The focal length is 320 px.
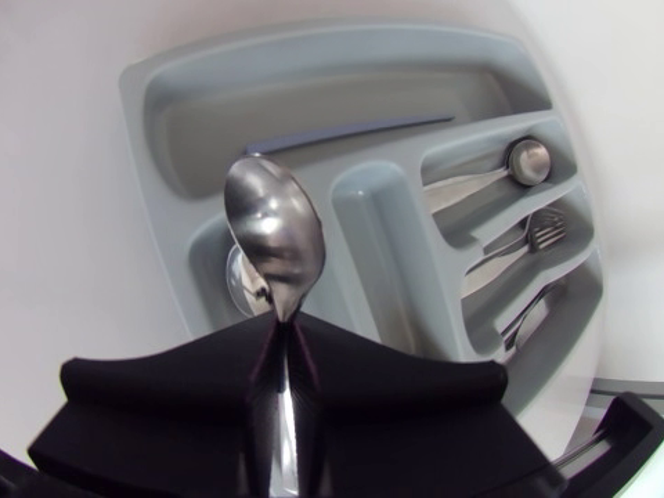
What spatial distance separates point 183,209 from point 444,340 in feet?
0.48

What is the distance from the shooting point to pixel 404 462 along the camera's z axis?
0.130 feet

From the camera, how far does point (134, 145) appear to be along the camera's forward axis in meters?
0.11

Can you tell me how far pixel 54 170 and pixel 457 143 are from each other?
230 millimetres

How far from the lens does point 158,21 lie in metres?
0.15

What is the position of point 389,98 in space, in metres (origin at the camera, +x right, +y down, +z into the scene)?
(0.045, -0.109, 0.210)

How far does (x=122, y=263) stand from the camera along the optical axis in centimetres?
13.3

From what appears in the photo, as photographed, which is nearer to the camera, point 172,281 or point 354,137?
point 172,281

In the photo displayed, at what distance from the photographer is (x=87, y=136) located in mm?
128

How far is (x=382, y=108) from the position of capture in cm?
20.6

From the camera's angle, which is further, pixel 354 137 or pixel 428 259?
pixel 354 137

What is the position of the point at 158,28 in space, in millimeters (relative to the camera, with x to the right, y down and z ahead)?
(-111, -148, 148)

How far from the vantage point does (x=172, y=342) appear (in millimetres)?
140

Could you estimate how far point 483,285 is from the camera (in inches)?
8.78

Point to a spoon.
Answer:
(271, 242)

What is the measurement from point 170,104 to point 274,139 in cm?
6.2

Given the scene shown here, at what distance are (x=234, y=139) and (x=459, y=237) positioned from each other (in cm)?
13.9

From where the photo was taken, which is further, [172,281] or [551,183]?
[551,183]
